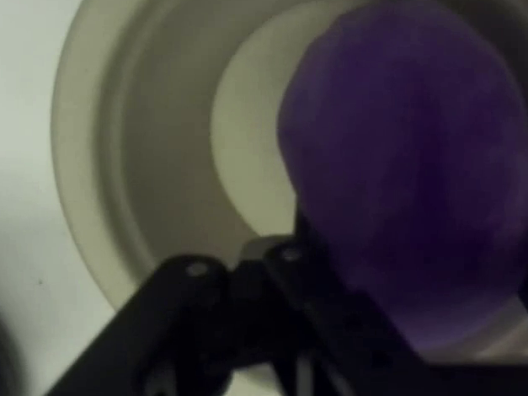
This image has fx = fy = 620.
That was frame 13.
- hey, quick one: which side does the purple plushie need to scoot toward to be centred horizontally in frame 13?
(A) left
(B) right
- A
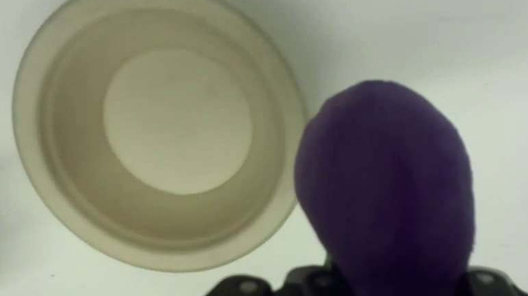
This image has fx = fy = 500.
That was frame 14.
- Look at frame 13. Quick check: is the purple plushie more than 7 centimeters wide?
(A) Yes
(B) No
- B
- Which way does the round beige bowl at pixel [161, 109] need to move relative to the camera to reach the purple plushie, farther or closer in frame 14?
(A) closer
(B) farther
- A
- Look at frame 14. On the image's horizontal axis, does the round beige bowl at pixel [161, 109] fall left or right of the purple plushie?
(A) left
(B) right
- A
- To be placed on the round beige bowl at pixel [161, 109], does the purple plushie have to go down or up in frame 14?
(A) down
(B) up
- B
